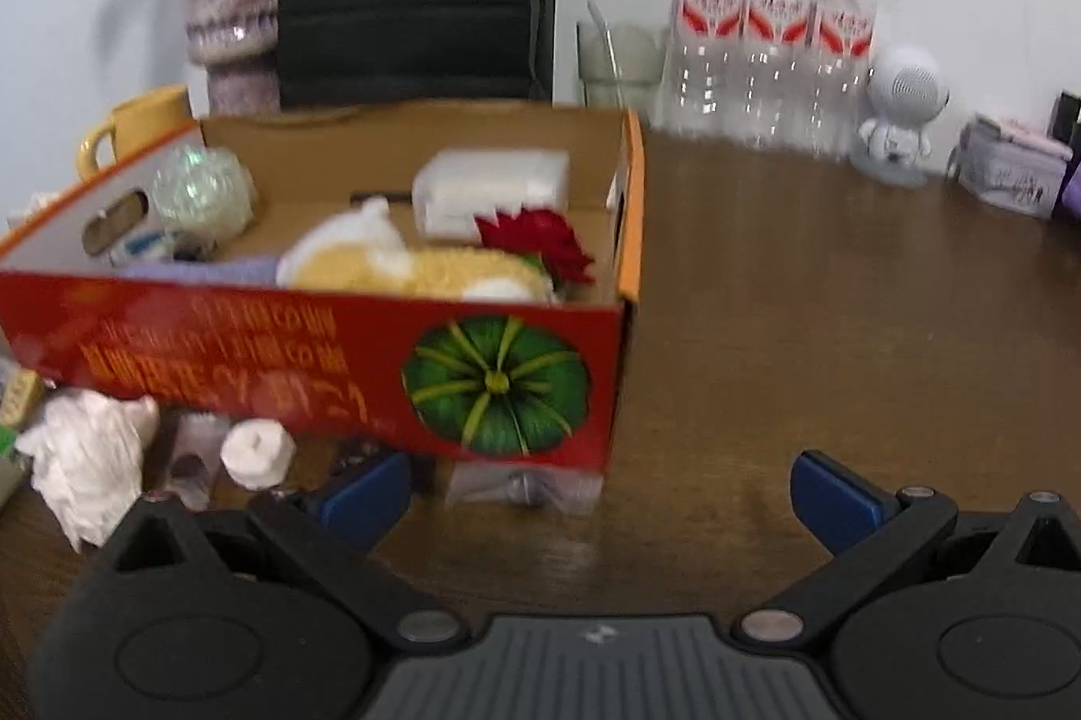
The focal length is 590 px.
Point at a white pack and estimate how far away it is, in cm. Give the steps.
Pixel: (492, 182)
Edge pixels: (412, 197), (567, 194)
Size in the image = sqrt((567 - 412)^2 + (197 - 194)^2) = 155 px
True size: about 8.8 cm
Distance = focal length * true size / size in the image = 590 * 8.8 / 155 = 33.5 cm
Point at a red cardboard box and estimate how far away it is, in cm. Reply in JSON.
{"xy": [287, 347], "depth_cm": 17.1}
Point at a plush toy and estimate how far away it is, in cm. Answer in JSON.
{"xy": [413, 260], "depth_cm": 20.5}
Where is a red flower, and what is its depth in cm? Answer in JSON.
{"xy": [535, 241], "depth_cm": 24.9}
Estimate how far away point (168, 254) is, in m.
0.252
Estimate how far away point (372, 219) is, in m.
0.249
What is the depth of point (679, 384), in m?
0.245
